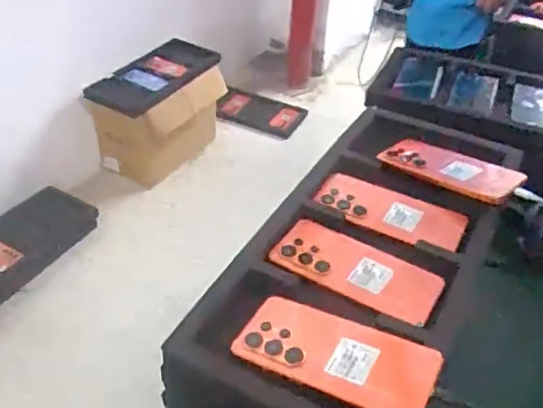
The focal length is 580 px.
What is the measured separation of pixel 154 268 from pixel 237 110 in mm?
877

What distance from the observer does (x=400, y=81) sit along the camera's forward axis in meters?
1.091

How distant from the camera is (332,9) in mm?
2526

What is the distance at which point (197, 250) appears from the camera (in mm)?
1903

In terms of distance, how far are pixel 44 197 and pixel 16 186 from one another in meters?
0.086

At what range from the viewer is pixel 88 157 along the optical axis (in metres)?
1.907

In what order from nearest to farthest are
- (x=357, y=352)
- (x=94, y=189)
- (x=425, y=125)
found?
(x=357, y=352) → (x=425, y=125) → (x=94, y=189)

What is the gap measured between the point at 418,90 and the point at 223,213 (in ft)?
3.460

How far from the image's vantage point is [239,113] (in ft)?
7.867

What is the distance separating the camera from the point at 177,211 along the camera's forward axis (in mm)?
2000

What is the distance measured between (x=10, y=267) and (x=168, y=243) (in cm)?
48.2

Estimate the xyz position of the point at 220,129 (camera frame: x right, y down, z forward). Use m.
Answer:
(-0.202, -0.293, 2.266)

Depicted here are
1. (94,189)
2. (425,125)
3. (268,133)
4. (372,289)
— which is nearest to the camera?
(372,289)

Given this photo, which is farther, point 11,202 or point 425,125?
point 11,202

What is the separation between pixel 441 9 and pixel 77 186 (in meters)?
1.258

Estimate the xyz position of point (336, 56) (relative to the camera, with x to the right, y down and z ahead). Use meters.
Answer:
(0.320, -0.730, 2.837)

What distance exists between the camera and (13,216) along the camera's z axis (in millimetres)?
1702

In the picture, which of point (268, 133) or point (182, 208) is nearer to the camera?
point (182, 208)

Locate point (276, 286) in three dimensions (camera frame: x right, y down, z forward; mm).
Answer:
(5, 79, 556)

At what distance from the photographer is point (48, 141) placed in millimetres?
1847

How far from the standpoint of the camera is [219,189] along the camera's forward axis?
6.792ft

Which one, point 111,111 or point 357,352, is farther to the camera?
point 111,111

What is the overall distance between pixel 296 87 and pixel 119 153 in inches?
42.75
